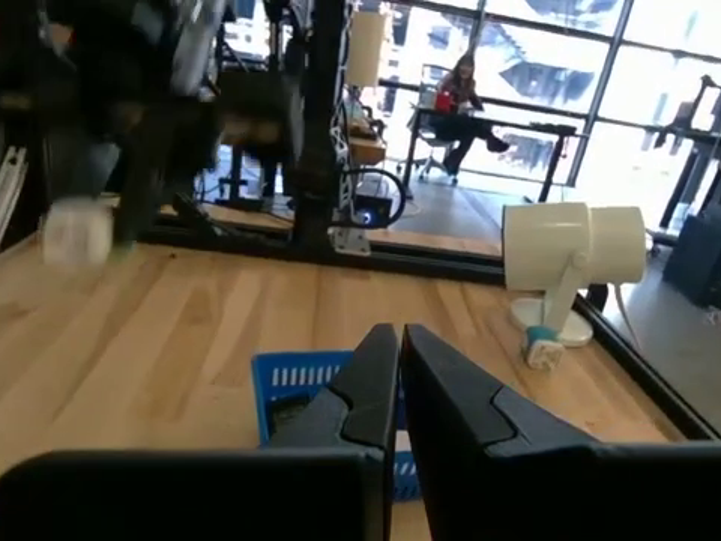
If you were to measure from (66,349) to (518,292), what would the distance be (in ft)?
1.831

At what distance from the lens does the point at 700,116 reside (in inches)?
136.93

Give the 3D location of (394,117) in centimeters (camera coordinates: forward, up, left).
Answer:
(399.6, 125.0, -27.6)

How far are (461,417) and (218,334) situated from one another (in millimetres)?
452

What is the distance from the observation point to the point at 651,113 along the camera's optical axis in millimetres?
3980

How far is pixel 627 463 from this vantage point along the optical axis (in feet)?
0.116

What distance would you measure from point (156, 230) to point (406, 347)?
637 mm

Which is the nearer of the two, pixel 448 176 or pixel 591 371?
pixel 591 371

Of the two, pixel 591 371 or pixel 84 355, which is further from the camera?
pixel 591 371

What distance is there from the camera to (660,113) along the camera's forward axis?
3976mm

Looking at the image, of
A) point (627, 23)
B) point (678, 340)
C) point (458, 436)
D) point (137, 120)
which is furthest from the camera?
point (627, 23)

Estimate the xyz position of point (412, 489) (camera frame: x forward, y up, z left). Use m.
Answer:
(0.333, -0.149, -0.035)

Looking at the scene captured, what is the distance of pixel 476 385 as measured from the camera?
0.246 ft

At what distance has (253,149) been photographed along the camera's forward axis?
0.952 ft

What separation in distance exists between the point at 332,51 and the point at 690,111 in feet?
12.848

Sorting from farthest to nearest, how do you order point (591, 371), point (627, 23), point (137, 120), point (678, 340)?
point (627, 23)
point (678, 340)
point (591, 371)
point (137, 120)

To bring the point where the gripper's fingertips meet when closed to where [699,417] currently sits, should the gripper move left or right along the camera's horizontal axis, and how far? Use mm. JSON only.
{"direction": "right", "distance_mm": 312}

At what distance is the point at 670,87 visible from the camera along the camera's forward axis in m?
3.892

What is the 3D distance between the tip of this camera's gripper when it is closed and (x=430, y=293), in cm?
55.2

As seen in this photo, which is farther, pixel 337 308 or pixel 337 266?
pixel 337 266

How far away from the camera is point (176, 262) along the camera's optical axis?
0.622 meters

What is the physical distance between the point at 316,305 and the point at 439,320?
148mm

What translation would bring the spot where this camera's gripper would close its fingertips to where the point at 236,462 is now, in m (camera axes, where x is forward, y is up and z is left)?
(-0.073, 0.003, 0.020)

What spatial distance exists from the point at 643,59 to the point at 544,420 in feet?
15.545

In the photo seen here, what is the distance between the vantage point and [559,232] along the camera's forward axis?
1.775 feet

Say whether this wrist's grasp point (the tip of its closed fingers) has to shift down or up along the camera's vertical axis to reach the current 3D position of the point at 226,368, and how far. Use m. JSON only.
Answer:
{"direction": "down", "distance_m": 0.071}

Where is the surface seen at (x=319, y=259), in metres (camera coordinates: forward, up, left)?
(0.682, 0.016, 0.057)
